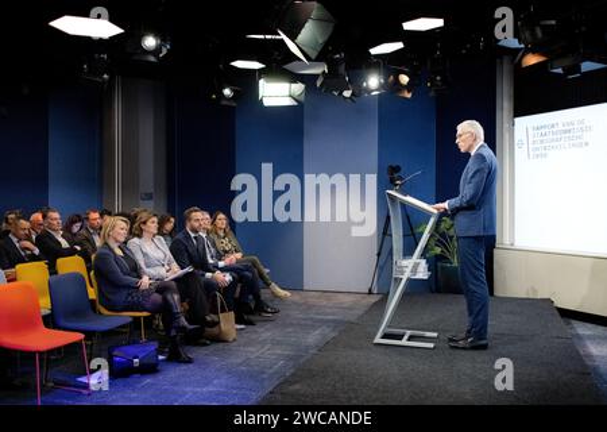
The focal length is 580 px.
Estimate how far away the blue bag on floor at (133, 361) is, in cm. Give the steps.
Endpoints: (108, 362), (158, 355)
Physical size ≈ 36.3 cm
Size in pixels = √((158 − 108)² + (362 − 355)²) = 50 px
Depth = focal length × physical size ÷ size in pixels = 580 × 36.3 ÷ 50 = 421.1 cm
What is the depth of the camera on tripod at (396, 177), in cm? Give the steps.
Endpoints: (392, 164), (399, 189)
Physical size ≈ 33.9 cm
Size in pixels = √((399 − 392)² + (189 − 164)²) = 26 px
Depth = focal length × physical size ÷ size in pixels = 580 × 33.9 ÷ 26 = 756.2 cm
